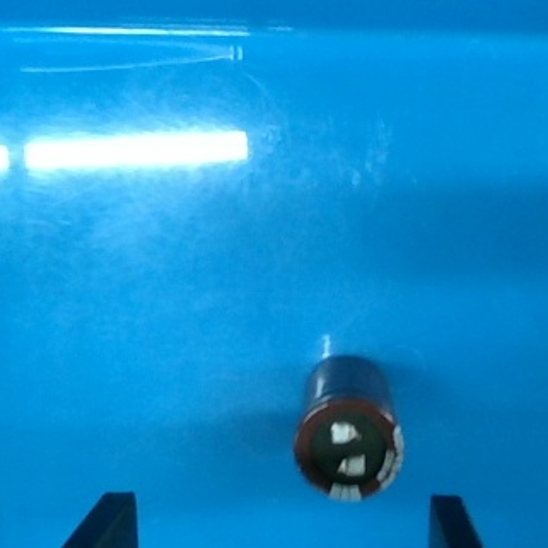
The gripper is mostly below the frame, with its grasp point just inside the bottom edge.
Input: How far is the capacitor at (x=347, y=432) displaced vertically from the end effector's aim, in the end effector frame? Measure in m.
Output: up by 0.025
Input: How much do the fingers need to go left or right to get in line with the capacitor at (x=347, y=432)? Measure in m.
Output: right by 0.017
Input: Still short of the capacitor at (x=347, y=432) after the jaws advance 0.03 metres straight ahead? Answer yes or no.
Output: No.
